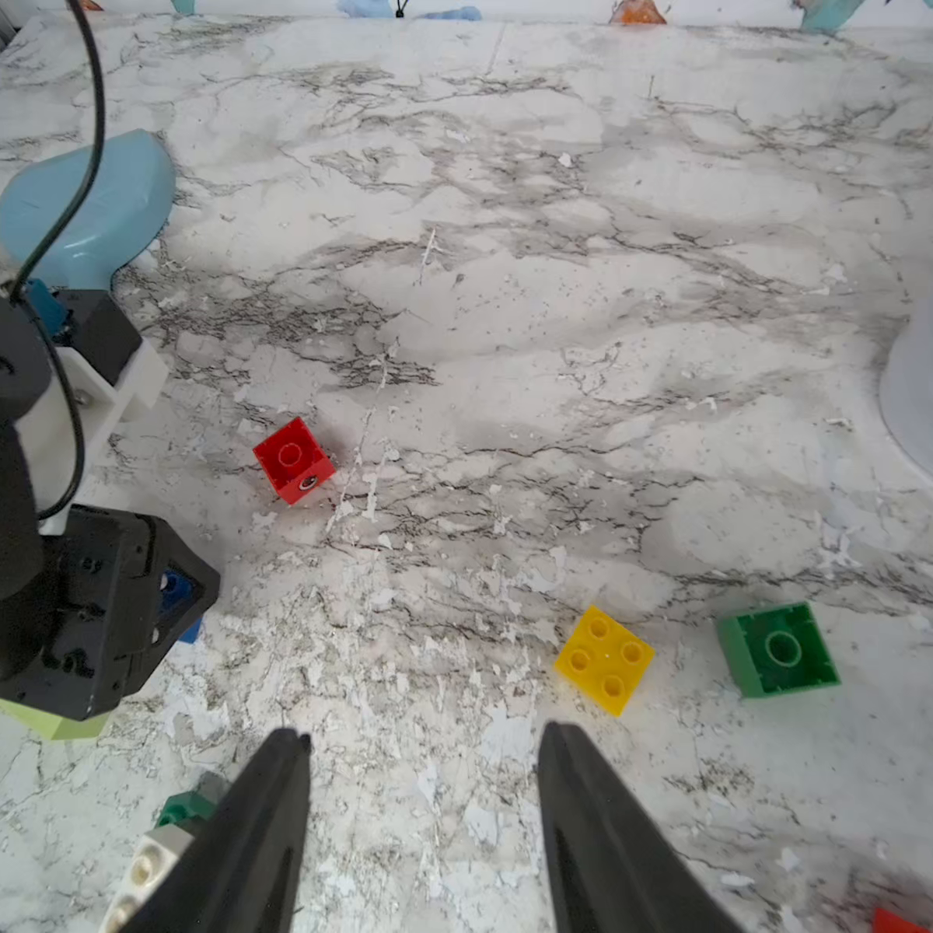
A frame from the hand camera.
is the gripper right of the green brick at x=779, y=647 No.
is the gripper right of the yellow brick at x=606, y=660 No.
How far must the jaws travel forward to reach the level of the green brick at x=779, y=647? 105 mm.
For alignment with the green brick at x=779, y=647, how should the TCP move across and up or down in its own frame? 155 mm right, then 76 mm down.
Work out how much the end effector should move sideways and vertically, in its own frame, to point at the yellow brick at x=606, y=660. 84 mm right, then 85 mm down.
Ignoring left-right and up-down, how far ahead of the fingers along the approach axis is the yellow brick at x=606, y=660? 106 mm.
